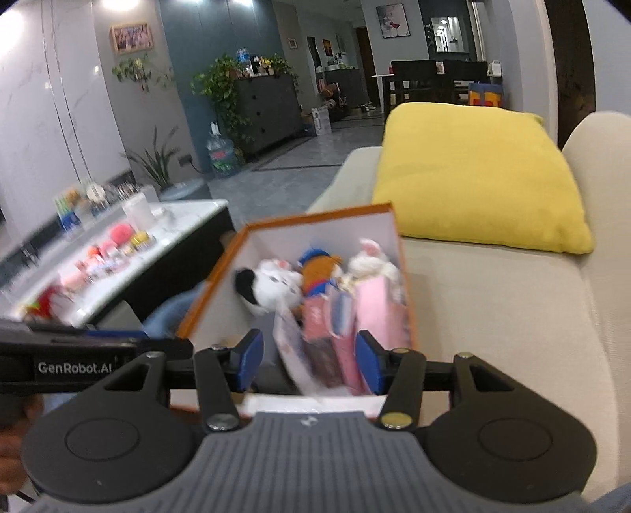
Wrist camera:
In the comparison between the surface at 310,255 and the surface at 148,154, the closer to the camera is the surface at 310,255.
Going straight from the surface at 147,69 to the marble-top table at 146,264 covers 2.3m.
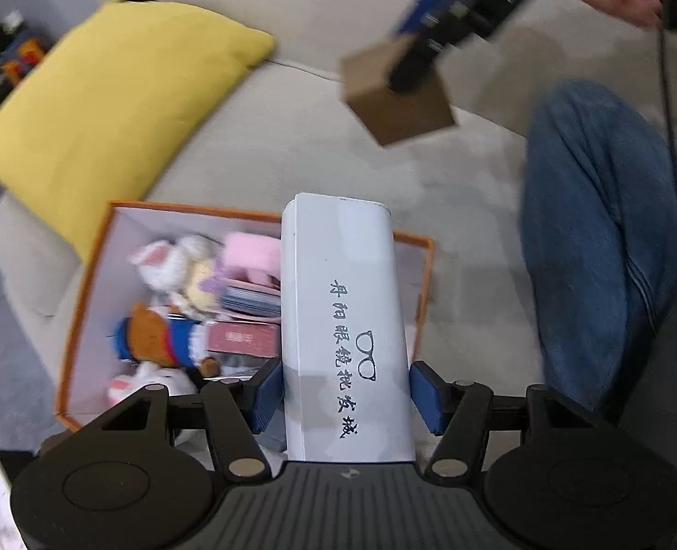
In the comparison between the surface at 213,344 and the surface at 476,11, the closer to the camera is the surface at 476,11.
Going straight from the surface at 213,344 to the white case at 343,309 covers 0.1m.
